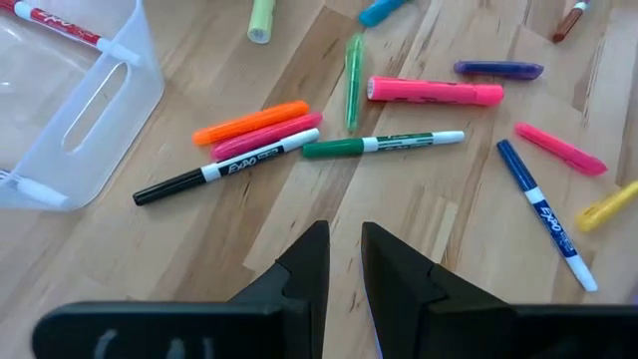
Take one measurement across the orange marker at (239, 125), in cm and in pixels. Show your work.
Physical size ≈ 9.0 cm
Opposite edges: (192, 140), (307, 105)
Size in pixels = √((307 − 192)² + (140 − 105)²) = 120 px
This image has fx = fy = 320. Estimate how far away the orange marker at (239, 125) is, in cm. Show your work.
Depth = focal length × physical size / size in pixels = 320 × 9.0 / 120 = 24.0 cm
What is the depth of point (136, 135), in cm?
23.1
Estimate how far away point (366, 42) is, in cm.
28.6
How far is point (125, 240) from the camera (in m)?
0.212
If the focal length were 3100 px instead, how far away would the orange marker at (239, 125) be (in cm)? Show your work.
Depth = focal length × physical size / size in pixels = 3100 × 9.0 / 120 = 232.5 cm
